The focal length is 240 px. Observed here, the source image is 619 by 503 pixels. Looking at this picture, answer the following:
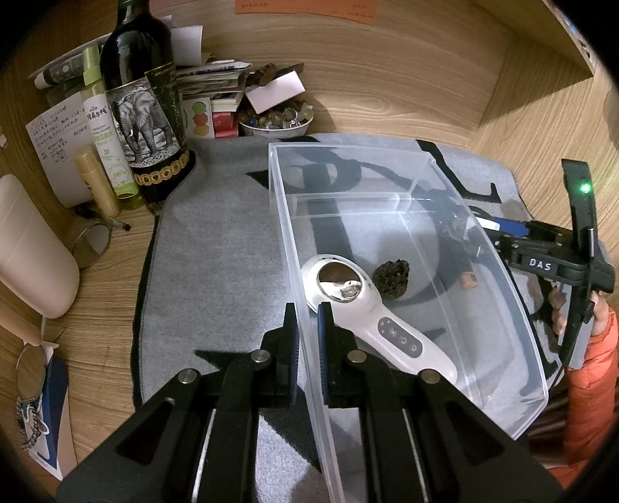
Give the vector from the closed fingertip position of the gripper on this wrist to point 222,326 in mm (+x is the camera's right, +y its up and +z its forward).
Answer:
(-67, -24, 38)

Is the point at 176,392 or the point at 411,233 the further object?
the point at 411,233

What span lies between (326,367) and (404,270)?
0.462ft

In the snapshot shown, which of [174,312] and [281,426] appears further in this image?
[174,312]

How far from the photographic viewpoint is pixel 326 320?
10.2 cm

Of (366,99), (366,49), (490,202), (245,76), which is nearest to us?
(245,76)

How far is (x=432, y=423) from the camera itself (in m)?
0.047

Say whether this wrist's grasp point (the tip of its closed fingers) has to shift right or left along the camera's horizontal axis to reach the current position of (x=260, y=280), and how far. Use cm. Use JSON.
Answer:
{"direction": "left", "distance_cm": 4.1}

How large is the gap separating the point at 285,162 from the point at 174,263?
13.5cm

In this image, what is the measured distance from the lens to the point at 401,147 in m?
0.355

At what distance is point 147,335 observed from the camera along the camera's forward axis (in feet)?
0.505

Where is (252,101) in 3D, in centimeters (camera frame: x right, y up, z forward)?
(-7.4, 19.2, 25.7)

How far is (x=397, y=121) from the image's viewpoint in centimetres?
39.4

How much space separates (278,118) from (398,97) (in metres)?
0.244

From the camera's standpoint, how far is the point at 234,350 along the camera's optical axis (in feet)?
0.522

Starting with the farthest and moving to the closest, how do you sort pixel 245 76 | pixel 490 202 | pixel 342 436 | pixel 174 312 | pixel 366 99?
pixel 366 99 → pixel 490 202 → pixel 245 76 → pixel 174 312 → pixel 342 436

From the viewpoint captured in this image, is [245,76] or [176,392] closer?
[176,392]

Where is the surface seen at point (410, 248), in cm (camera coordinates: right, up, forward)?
(10.5, 0.2, 23.3)

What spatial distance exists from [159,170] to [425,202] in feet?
0.887

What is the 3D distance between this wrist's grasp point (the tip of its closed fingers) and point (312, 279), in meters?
0.030

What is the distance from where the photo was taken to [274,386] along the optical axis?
0.068 metres

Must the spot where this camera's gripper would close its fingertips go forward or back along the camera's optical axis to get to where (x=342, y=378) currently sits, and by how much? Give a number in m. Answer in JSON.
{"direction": "back", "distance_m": 0.059}

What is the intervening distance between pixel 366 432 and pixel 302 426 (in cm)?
11.1

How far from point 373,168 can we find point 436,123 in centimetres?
33.7

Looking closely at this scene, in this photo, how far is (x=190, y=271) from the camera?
0.191 metres

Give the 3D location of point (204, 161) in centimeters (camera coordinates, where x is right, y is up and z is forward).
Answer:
(-12.3, 10.4, 24.6)

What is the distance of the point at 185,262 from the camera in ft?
0.642
